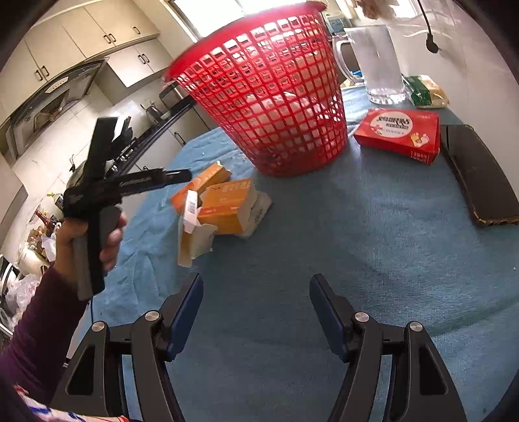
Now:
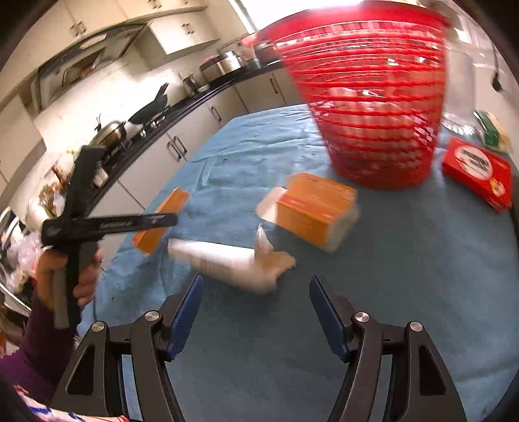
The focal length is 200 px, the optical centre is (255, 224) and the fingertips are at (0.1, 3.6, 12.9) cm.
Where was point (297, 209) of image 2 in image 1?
[212, 214]
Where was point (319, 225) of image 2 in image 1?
[232, 218]
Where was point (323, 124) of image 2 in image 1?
[232, 133]
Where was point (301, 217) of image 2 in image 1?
[217, 218]
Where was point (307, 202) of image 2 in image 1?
[218, 206]
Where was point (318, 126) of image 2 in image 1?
[230, 136]
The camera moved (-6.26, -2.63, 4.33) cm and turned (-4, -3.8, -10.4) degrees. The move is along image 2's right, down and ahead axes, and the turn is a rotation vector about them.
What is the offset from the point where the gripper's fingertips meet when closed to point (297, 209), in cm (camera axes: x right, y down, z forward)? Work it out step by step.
Same point in image 1: (212, 214)
Lens distortion: small
With the camera's turn undone = (212, 214) rotated by (4, 3.8, 10.4) degrees = (229, 194)
Shift in x = 229 - 297 = -68 px
Pixels from centre = 229 - 255 = -26 px
Depth = (focal length * move right - pixels from centre * move ahead) / shift = (200 * (-6.26) - (-26) * 4.33) / (-68) = (-1252 - (-112.58)) / (-68) = -1139.42 / (-68) = 16.8 cm
Right of the camera = (x - centre x) * depth / focal length = (297 - 255) * 16.8 / 200 = 3.5 cm
Down from the camera = (y - centre y) * depth / focal length = (209 - 224) * 16.8 / 200 = -1.3 cm
From the fingertips = (right, down, depth) - fingertips = (3.5, -1.3, 16.8) - (0.1, 3.6, 12.9) = (3.4, -4.9, 3.9) cm
Would the fingertips close on that exact spot? no
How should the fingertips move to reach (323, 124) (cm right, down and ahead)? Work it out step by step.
Same point in image 1: (232, 133)
Lens distortion: too large to triangulate
Depth ≈ 17.5 cm
Right of the camera ≈ 6.8 cm
Down from the camera ≈ -10.1 cm
From the fingertips = (right, down, depth) - fingertips = (6.8, -10.1, 17.5) - (0.1, 3.6, 12.9) = (6.7, -13.7, 4.6) cm
Would the fingertips close on that exact spot? no
